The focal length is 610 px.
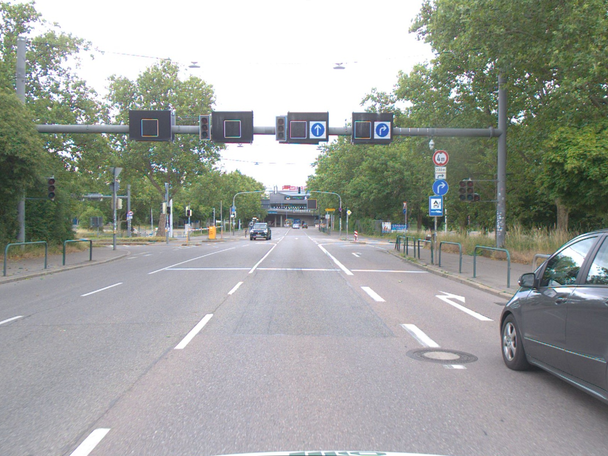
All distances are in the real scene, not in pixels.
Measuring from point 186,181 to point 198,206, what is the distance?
19372 millimetres

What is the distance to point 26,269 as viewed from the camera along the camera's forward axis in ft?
66.4

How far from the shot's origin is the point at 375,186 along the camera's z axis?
244 ft

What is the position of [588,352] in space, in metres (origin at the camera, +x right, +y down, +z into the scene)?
(2.41, 1.00, 5.20)

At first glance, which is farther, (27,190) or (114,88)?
(114,88)

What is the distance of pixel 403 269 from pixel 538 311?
53.2 ft

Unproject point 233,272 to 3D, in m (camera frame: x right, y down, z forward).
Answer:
(-2.25, 1.35, 19.61)

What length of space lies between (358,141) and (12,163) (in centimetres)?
1418

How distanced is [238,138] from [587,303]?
22550mm

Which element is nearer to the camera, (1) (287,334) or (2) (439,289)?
(1) (287,334)

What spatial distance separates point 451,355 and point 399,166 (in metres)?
65.5

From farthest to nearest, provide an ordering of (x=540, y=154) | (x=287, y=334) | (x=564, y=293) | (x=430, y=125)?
(x=430, y=125), (x=540, y=154), (x=287, y=334), (x=564, y=293)

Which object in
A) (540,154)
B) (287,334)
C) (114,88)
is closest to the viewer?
(287,334)

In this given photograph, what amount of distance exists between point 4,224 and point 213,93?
112ft

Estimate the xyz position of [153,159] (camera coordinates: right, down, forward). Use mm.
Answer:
(-14417, -6259, 58664)

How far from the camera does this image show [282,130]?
26.6m

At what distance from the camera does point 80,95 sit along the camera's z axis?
108 feet

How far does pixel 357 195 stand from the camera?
7664 centimetres

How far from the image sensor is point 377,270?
21.4 m

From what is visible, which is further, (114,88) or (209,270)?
(114,88)

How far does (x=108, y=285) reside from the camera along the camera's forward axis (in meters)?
15.7

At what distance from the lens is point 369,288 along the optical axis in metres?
15.2

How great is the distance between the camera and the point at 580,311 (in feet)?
17.5
